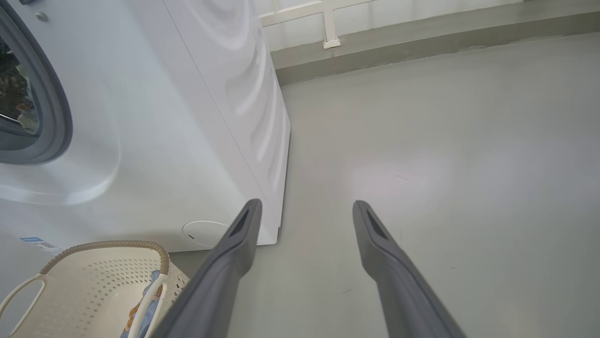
Prompt: At what distance from the camera does the basket at pixel <108, 244> appear, in centimeters?
Response: 37.7

Prompt: Which is at less depth: the washing machine at pixel <187, 117> or the low wall ledge at pixel <421, 42>?
Response: washing machine

Prompt: please estimate depth for point <465, 292>
In centimeters, please.
Response: 32.0

Prompt: Can you tell me which is farther away, point <267, 212> or point <81, 115>?
Response: point <267, 212>

Prompt: What's the distance from my viewpoint to point <142, 186>, in centimeters?
Response: 31.3

Prompt: What distance separates point <501, 293> from the camera, in centimeters?
Response: 30.7

Prompt: If you measured straight from the low wall ledge at pixel <421, 42> to the washing machine at pixel <187, 117> with a ruler, what would you get, in centimeters?
Response: 89.0

